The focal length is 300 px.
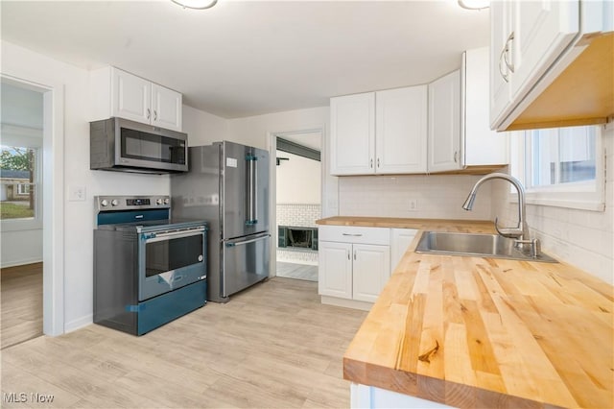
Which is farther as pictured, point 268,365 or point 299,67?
point 299,67

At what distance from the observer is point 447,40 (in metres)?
2.16

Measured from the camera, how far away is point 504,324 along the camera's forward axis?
0.62 m

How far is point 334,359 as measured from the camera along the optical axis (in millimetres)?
2088

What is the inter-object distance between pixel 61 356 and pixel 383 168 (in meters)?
3.11

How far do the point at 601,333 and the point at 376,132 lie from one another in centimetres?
279

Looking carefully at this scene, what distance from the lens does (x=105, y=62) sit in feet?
8.19

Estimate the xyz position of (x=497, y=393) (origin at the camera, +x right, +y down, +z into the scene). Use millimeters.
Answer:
(257, 255, 404)

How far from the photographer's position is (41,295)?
3475mm

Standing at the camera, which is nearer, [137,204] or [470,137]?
[470,137]

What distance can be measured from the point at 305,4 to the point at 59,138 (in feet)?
7.22

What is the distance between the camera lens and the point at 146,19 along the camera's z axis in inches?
74.2

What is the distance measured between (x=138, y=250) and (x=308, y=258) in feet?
12.9

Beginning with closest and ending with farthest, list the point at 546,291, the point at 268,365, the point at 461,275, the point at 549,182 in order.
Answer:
the point at 546,291
the point at 461,275
the point at 549,182
the point at 268,365

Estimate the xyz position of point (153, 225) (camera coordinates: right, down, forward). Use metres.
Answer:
(-1.40, 0.19, 2.73)

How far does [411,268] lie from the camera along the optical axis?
111cm

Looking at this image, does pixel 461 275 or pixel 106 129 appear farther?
pixel 106 129

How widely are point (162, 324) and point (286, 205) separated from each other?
15.1ft

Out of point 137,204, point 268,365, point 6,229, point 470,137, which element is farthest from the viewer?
point 6,229

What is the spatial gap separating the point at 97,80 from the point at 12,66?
542 mm

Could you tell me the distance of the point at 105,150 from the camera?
2529 mm

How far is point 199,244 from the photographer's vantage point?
3068 millimetres

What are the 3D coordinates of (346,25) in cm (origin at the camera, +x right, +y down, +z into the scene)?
(26, -117, 196)
